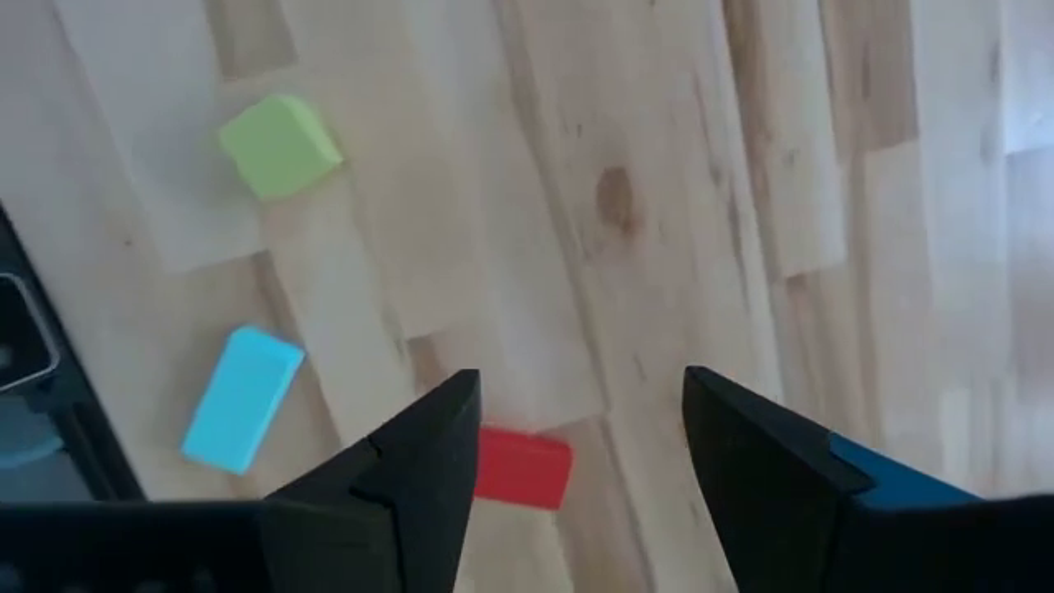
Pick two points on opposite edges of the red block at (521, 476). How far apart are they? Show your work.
Actual size ≈ 3.4 cm
Edge pixels: (516, 504), (529, 434)
Apparent size = sqrt((529 - 516)^2 + (504 - 434)^2) = 71 px
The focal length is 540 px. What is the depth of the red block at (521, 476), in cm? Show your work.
Distance from the camera = focal length * actual size / apparent size = 540 * 3.4 / 71 = 25.9 cm
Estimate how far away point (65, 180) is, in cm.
21.7
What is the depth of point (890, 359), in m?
0.279
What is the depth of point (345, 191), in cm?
23.0
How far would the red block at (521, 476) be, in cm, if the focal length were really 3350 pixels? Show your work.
Distance from the camera = focal length * actual size / apparent size = 3350 * 3.4 / 71 = 160.4 cm
